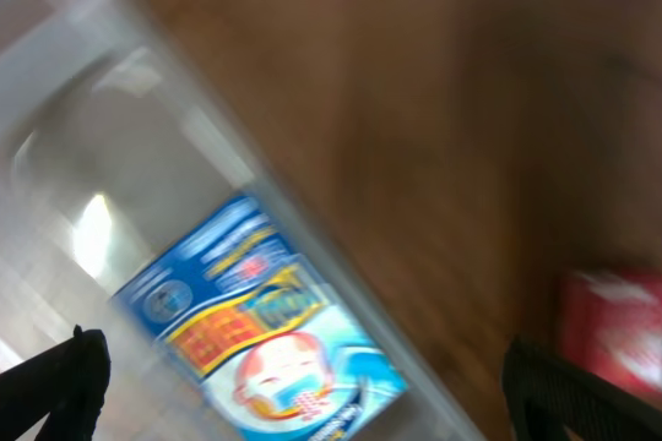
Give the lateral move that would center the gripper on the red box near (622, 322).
From here, 0.230 m to the right.
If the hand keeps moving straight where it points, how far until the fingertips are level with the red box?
About 0.159 m along the axis.
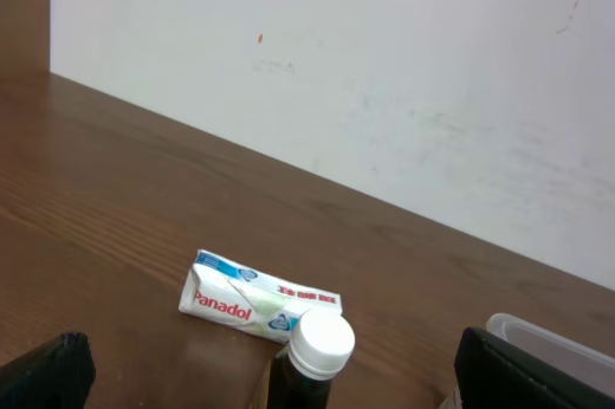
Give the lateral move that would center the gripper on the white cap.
From here, 0.028 m to the right.
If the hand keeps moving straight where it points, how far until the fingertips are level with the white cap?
About 0.066 m along the axis.
